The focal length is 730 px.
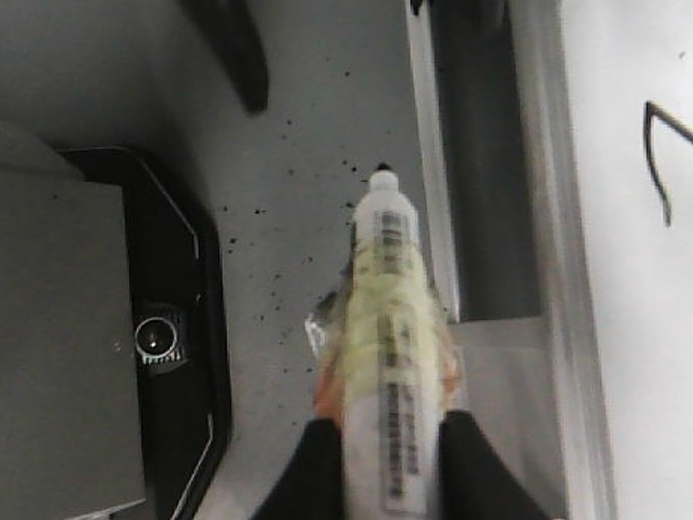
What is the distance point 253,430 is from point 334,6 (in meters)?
0.65

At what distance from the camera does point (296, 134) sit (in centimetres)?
112.2

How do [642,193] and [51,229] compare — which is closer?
[642,193]

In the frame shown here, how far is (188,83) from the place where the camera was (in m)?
1.13

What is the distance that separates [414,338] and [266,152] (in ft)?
3.35

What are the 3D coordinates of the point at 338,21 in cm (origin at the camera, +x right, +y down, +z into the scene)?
(-1.1, -36.4, 114.1)

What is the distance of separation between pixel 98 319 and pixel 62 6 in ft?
1.85

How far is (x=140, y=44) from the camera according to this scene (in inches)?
44.50

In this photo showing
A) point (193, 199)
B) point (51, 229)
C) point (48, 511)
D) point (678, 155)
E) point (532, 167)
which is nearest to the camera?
point (678, 155)

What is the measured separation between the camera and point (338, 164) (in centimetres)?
111.9

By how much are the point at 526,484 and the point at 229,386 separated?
647mm

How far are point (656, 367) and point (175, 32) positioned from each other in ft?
3.38

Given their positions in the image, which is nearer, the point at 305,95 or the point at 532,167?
the point at 532,167

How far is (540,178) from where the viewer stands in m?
0.28

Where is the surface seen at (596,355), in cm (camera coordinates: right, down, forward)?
(9.2, 3.5, 26.5)

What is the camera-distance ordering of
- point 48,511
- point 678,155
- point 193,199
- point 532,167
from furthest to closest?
1. point 193,199
2. point 48,511
3. point 532,167
4. point 678,155

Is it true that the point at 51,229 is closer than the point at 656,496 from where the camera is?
No

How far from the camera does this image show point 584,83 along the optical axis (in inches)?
10.50

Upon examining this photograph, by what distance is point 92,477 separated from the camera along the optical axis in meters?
0.75

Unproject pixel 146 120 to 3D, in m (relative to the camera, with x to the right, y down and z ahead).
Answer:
(-0.294, -0.205, 1.119)

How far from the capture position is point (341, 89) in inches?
44.54

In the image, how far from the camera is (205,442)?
94.6 cm

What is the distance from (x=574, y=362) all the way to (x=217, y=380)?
0.80 metres
